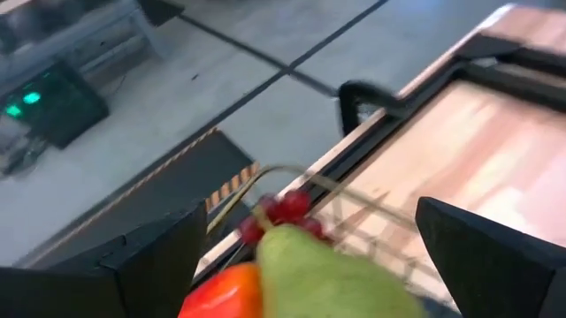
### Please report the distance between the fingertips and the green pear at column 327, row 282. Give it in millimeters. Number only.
36

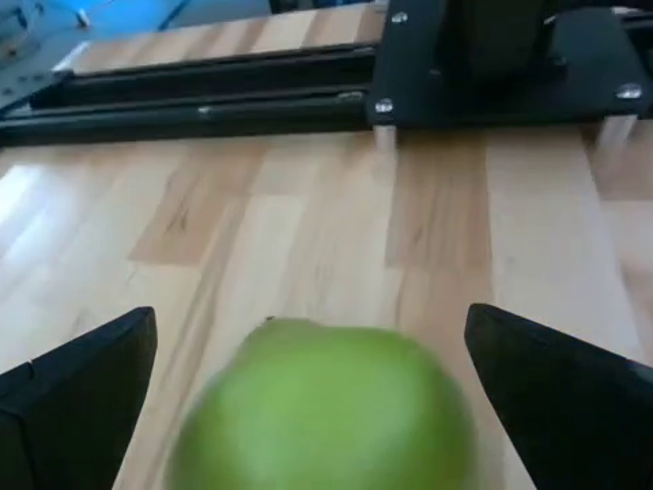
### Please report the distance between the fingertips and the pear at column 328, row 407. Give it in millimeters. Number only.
21

